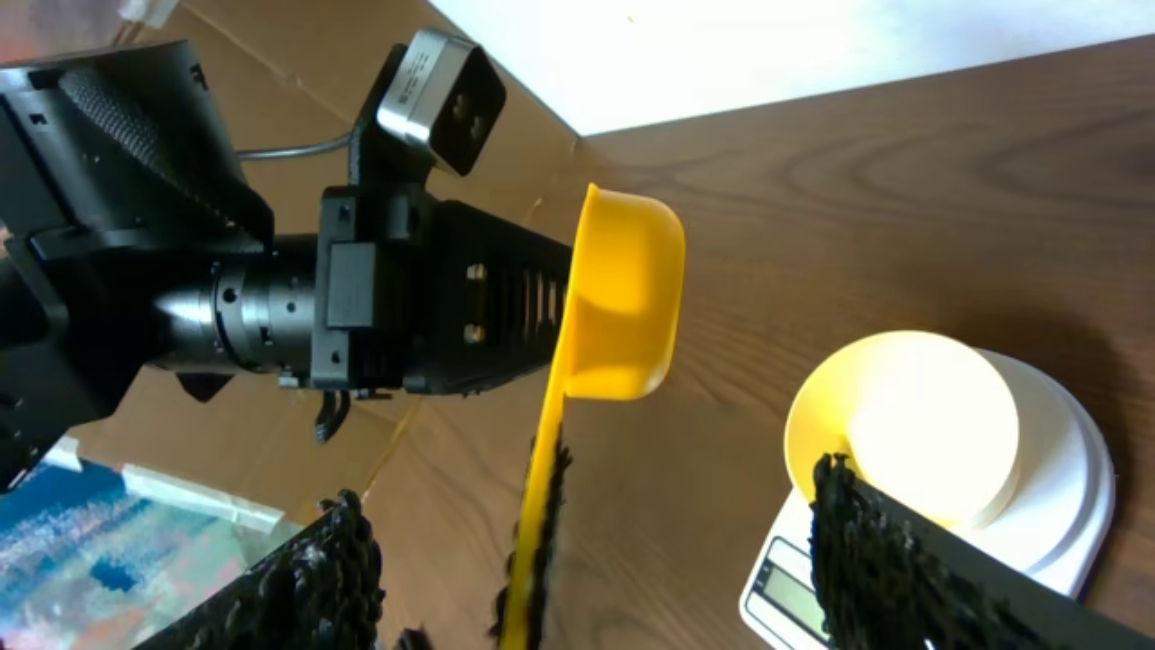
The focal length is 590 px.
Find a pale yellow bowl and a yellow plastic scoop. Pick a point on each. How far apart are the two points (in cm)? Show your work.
Pale yellow bowl: pixel (905, 403), depth: about 34.9 cm
Yellow plastic scoop: pixel (623, 298), depth: about 14.8 cm
Difference across the image: about 19.5 cm
Depth difference = 34.9 - 14.8 = 20.1 cm
Distance = sqrt(difference across the image^2 + depth difference^2) = sqrt(19.5^2 + 20.1^2) = 28.0 cm
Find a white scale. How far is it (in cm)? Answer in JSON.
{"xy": [1044, 533], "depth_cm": 28.0}
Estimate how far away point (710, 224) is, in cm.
65.2
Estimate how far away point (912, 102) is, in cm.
51.8
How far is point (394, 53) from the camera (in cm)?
20.6
